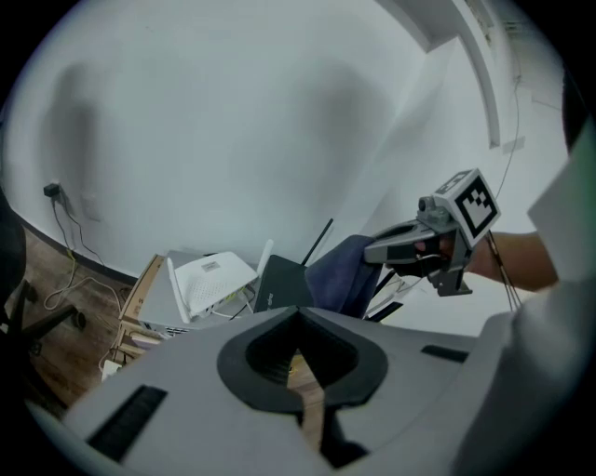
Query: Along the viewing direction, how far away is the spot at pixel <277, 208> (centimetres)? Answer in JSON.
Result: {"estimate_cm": 39.9}
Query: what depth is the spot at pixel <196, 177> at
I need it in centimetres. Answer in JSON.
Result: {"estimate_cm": 29.0}
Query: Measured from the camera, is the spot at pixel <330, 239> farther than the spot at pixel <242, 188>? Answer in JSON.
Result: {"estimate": true}
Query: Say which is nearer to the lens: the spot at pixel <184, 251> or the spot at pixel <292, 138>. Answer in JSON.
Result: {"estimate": "spot at pixel <292, 138>"}
